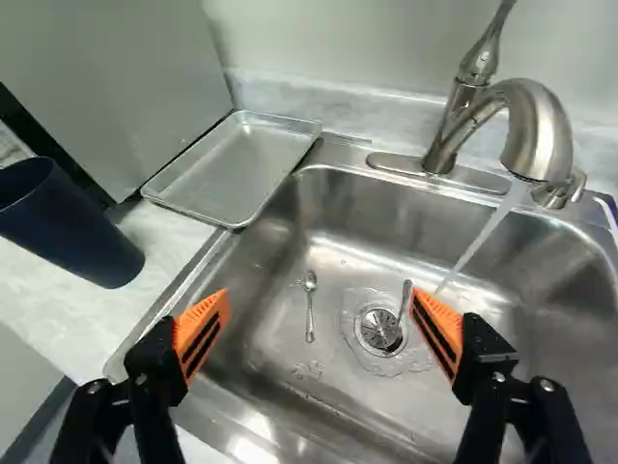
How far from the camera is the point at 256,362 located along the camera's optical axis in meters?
0.457

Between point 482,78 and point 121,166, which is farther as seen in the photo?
point 121,166

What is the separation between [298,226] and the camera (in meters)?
0.542

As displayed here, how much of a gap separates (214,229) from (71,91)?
25.2 centimetres

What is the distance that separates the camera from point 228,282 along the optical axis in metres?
0.377

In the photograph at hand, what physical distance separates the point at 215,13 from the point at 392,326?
763mm

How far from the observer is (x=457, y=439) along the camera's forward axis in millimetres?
385

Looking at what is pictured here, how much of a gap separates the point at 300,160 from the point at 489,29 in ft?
1.113

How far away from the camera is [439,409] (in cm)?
41.4

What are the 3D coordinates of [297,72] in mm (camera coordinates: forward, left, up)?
(505, 45, 374)

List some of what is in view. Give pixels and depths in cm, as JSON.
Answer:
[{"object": "flat silver metal tray", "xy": [231, 169], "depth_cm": 48.2}, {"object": "shiny metal sink", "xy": [435, 401], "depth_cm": 42.2}, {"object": "small metal spoon", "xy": [310, 315], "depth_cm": 52.0}, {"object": "curved silver tap", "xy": [534, 126], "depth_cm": 18.9}, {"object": "round drain", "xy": [380, 331], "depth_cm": 50.2}]

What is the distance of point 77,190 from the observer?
0.827 feet

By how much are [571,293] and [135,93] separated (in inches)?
30.91

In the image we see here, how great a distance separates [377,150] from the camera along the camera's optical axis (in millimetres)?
503

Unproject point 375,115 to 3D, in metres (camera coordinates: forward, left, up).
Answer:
(0.491, -0.121, 0.272)

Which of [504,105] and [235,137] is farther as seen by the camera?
[235,137]

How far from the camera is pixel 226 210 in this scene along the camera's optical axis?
411mm
